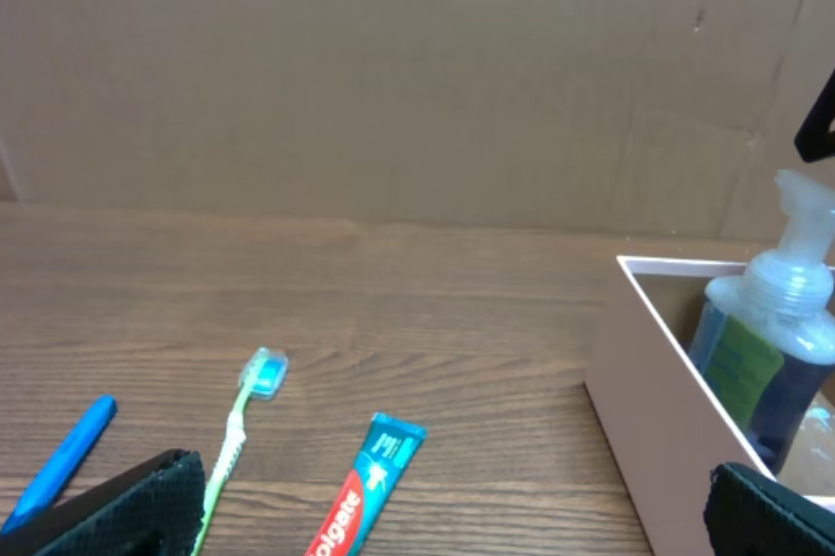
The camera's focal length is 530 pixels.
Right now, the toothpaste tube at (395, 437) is 0.229 m from the gripper tips.
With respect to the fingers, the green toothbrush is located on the left.
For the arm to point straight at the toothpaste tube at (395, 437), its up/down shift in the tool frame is 0.143 m down.
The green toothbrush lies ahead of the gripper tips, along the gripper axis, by 0.229 m.
